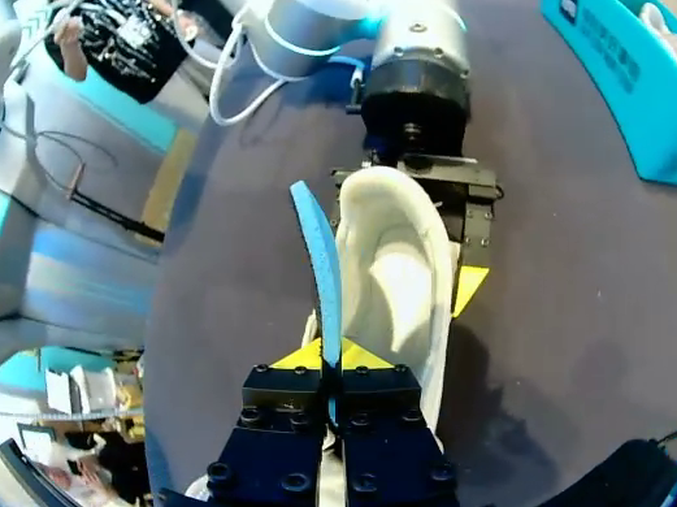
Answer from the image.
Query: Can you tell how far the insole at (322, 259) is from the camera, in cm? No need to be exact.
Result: 9 cm
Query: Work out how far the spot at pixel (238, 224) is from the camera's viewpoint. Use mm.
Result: 314 mm
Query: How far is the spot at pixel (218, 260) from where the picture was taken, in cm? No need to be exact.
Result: 31 cm
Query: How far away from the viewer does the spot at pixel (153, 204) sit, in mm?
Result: 1830 mm
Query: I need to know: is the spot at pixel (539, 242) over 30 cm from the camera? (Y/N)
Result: N
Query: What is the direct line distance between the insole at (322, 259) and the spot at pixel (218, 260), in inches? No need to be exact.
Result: 10 in
